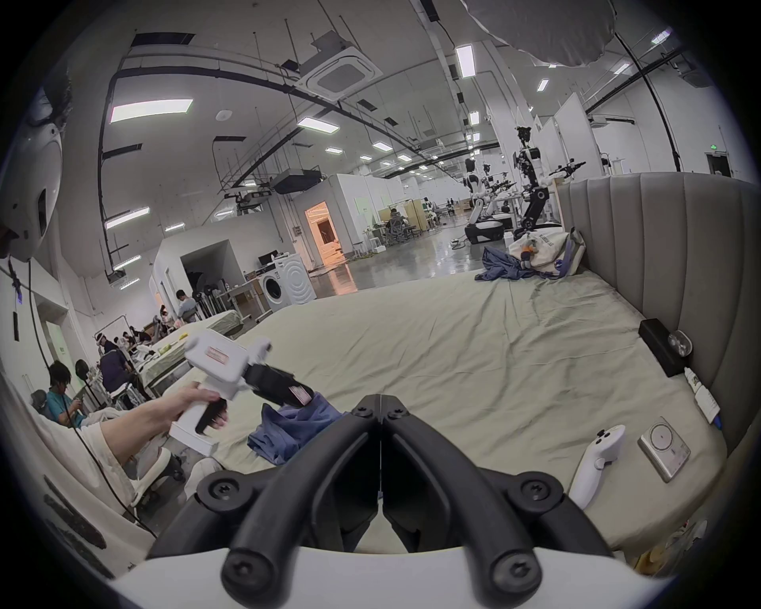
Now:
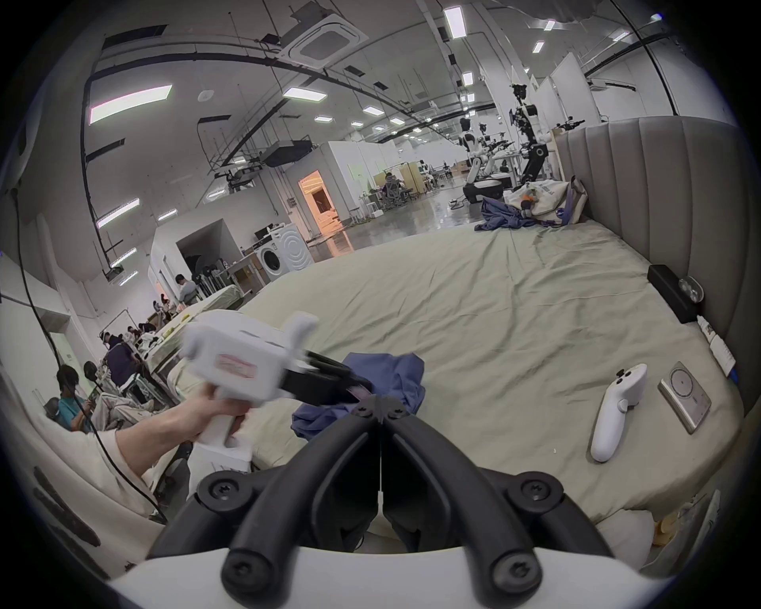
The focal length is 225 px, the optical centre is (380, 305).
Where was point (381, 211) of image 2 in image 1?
[383, 247]
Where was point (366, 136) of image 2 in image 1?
[374, 170]
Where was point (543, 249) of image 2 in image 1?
[539, 304]
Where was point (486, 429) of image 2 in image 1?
hidden
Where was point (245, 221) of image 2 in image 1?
[250, 245]
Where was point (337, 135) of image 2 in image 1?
[346, 168]
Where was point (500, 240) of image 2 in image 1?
[498, 292]
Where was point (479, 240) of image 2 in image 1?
[479, 291]
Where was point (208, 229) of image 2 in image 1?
[213, 248]
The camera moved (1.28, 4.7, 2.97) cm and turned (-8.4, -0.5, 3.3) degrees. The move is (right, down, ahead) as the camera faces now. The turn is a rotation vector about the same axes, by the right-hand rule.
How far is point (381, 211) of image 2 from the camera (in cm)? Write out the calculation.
In image 1: (383, 247)
Lens distortion: small
Corrected for the turn = (383, 247) rotated by (8.4, 0.5, -3.3) degrees = (381, 210)
Shift in y = 210 - 211 = -1 px, too small to triangulate
Depth ≈ 632.3 cm
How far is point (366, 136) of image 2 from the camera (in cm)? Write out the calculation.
In image 1: (374, 170)
Lens distortion: too large to triangulate
Depth ≈ 650.4 cm
